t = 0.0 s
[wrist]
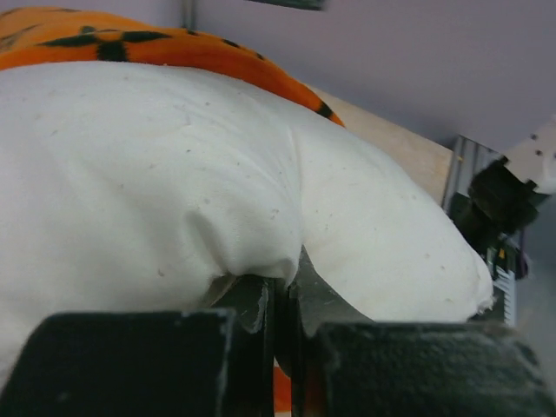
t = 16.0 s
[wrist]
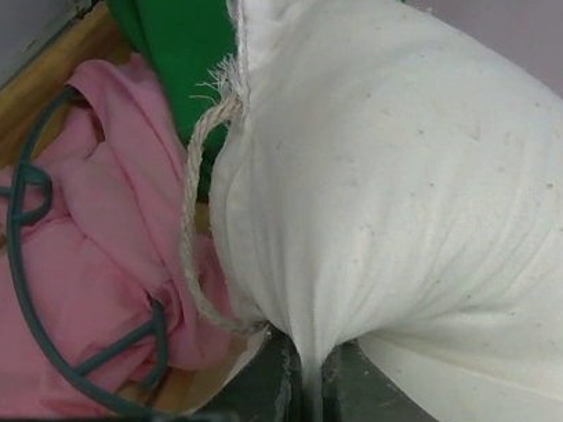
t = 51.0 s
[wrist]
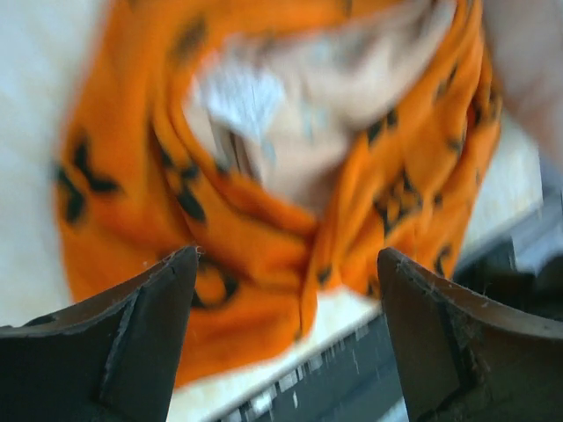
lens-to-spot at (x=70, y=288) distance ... 0.222 m
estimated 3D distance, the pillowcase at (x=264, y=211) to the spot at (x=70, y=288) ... 0.138 m
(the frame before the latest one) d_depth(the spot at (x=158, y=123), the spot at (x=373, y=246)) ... 0.314 m
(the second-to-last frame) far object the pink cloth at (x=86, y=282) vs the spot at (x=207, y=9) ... the spot at (x=207, y=9)
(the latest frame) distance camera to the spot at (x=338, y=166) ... 0.311 m
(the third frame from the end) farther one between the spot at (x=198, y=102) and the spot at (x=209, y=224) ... the spot at (x=198, y=102)
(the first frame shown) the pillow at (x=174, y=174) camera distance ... 0.104 m
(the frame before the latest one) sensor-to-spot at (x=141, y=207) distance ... 0.372 m
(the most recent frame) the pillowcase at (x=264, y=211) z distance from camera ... 0.253 m
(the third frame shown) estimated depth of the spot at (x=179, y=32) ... 0.216 m
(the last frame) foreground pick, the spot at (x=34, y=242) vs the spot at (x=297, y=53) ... the spot at (x=34, y=242)
